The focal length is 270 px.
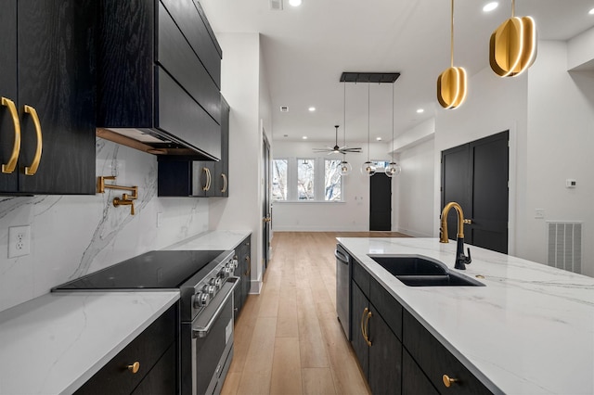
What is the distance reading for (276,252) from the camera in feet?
20.1

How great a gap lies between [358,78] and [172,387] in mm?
4807

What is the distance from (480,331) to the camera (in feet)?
2.72

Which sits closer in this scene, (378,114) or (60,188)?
(60,188)

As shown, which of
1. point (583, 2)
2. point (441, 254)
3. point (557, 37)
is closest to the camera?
point (441, 254)

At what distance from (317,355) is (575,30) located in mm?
4751

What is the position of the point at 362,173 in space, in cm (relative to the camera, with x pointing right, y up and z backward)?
(231, 84, -962)

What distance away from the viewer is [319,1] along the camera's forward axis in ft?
9.33

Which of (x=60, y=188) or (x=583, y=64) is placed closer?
(x=60, y=188)

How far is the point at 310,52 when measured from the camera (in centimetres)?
387

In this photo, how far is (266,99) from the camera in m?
4.96

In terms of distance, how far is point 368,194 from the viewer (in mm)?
9781

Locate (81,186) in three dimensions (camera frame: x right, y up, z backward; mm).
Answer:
(-758, 37, -957)

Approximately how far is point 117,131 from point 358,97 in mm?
5175

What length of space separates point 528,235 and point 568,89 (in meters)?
1.96

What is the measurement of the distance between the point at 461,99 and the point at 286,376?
2.33m

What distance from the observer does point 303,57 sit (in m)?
4.00

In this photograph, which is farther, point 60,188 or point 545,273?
point 545,273

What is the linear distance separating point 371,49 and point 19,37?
392 cm

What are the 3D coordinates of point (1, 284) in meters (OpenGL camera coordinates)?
(-1.10, -0.32, -1.01)

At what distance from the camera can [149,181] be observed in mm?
2145

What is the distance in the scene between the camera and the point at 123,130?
1257 millimetres

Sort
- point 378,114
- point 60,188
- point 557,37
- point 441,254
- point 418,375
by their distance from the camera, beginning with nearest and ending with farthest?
point 60,188
point 418,375
point 441,254
point 557,37
point 378,114
